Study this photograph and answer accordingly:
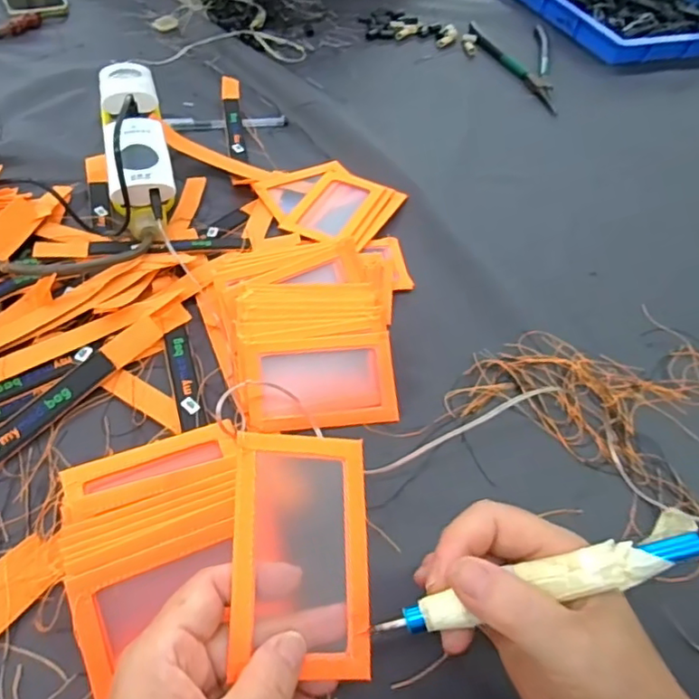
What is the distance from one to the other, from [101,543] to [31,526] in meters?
0.06

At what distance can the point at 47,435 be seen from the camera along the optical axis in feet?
1.17

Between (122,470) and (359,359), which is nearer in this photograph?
(122,470)

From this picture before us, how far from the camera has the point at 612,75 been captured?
804mm

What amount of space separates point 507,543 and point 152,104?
1.608ft

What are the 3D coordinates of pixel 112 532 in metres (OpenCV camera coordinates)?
(-0.128, 0.098, 0.297)

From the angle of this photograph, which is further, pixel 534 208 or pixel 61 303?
pixel 534 208

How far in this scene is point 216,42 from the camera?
699 millimetres

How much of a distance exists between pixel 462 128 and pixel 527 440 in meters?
0.40

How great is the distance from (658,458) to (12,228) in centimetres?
49.8

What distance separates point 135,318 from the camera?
411 millimetres

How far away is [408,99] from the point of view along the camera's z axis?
2.265 feet

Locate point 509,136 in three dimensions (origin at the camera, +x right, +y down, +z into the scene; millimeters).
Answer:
(180, -247, 677)

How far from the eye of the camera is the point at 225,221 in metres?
0.52

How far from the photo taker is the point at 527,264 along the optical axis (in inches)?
21.45

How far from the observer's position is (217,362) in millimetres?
415

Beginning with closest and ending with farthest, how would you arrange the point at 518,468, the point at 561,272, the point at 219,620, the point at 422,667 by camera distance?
the point at 219,620 → the point at 422,667 → the point at 518,468 → the point at 561,272

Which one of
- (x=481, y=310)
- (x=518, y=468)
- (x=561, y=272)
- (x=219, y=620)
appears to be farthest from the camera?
(x=561, y=272)

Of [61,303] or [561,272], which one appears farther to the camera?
[561,272]

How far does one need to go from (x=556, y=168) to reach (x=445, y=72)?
21.2 cm

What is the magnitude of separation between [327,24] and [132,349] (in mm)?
617

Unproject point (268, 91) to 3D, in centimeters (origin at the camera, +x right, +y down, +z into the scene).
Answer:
(-9.8, -30.6, 65.6)

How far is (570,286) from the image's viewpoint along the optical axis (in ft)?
1.77
